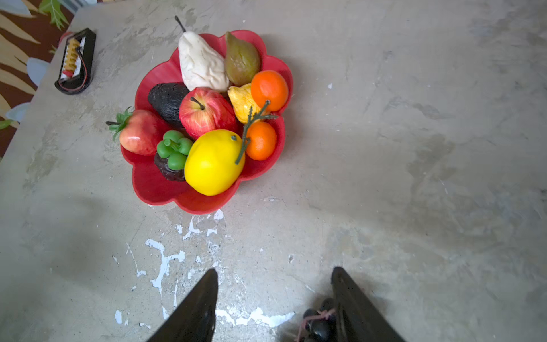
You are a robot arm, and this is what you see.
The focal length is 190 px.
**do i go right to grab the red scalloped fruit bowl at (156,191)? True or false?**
False.

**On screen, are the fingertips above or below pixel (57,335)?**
The fingertips appear above pixel (57,335) in the shot.

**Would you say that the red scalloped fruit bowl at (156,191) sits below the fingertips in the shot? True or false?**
False.

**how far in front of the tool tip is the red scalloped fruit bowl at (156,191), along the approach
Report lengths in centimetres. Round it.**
Looking down the gripper's axis, the fingertips are behind the red scalloped fruit bowl at (156,191) by 16 cm.

